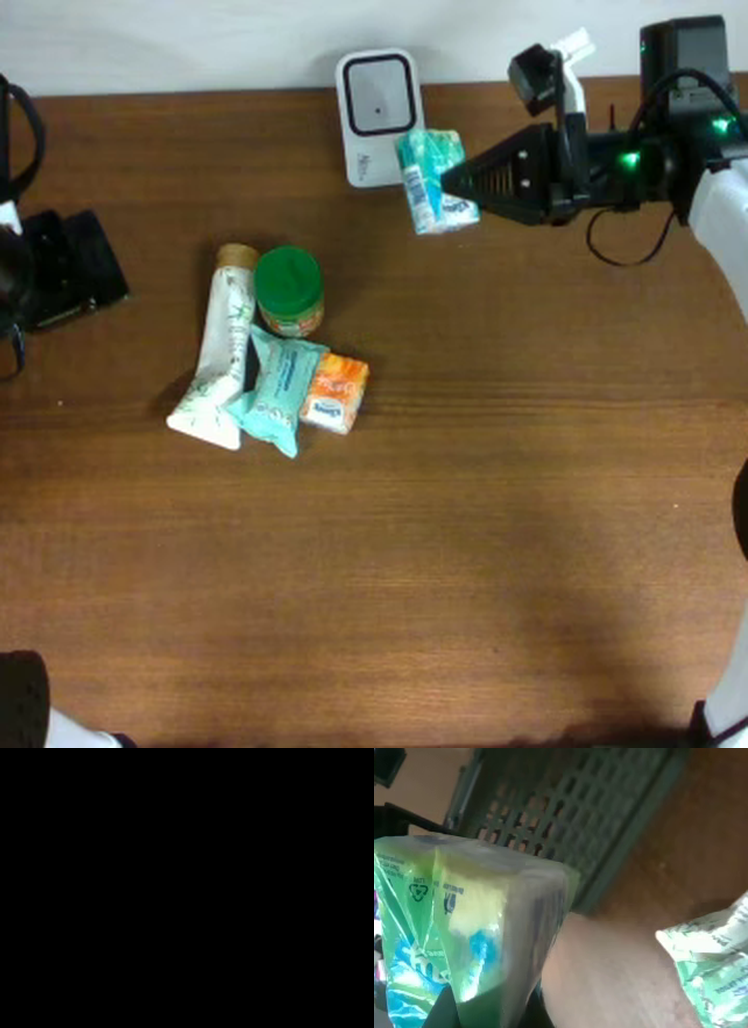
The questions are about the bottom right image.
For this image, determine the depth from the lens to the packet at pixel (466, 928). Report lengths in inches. 2.8 in
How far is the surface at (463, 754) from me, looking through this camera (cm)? 85.2 cm
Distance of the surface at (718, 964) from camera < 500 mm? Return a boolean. True
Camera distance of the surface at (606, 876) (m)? 0.646 m
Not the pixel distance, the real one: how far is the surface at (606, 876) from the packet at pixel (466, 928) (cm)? 58.2 cm
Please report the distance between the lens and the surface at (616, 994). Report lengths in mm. 547 mm
